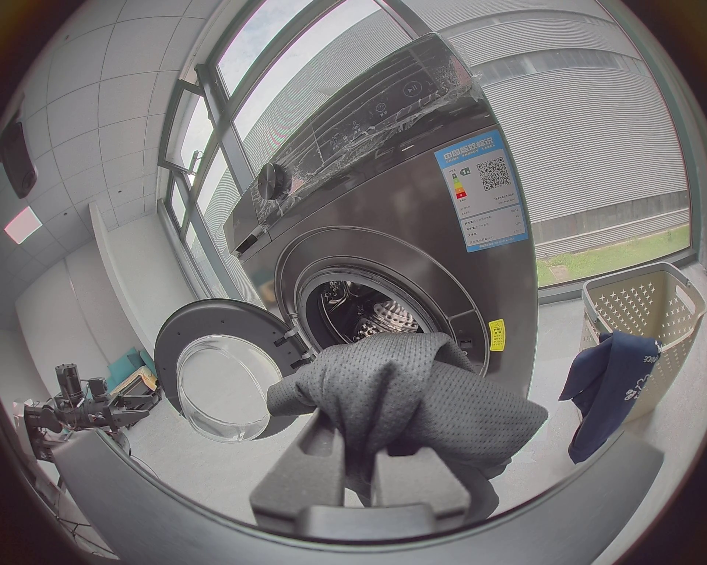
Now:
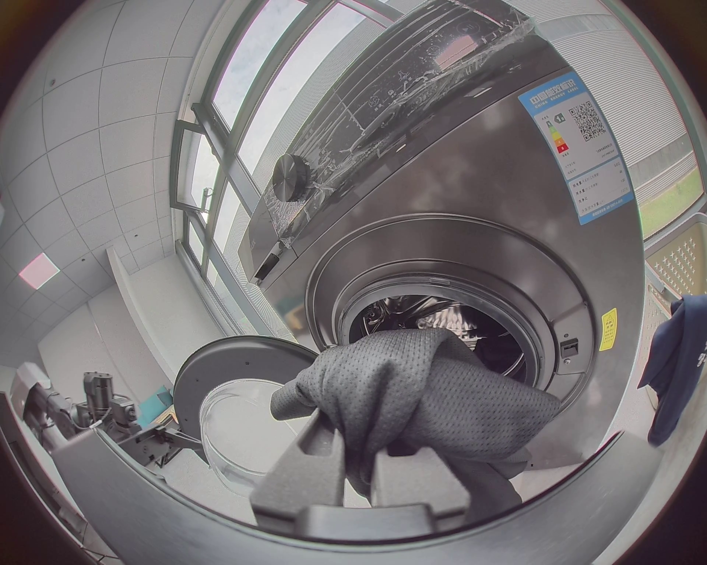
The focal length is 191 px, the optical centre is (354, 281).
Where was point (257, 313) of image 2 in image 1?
[230, 279]
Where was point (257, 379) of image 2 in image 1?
[229, 335]
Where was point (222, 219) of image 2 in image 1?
[208, 183]
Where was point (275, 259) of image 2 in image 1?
[254, 239]
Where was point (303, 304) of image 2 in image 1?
[273, 279]
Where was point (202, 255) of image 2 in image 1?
[183, 217]
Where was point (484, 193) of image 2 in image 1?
[401, 220]
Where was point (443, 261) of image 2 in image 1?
[373, 261]
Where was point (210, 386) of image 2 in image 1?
[189, 339]
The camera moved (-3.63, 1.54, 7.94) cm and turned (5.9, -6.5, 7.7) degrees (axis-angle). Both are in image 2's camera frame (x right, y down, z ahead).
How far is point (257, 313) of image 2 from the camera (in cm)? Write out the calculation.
Same point in image 1: (230, 279)
Lens distortion: too large to triangulate
Estimated depth ≈ 244.2 cm
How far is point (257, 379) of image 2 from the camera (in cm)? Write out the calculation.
Same point in image 1: (229, 335)
Lens distortion: too large to triangulate
Estimated depth ≈ 33.3 cm
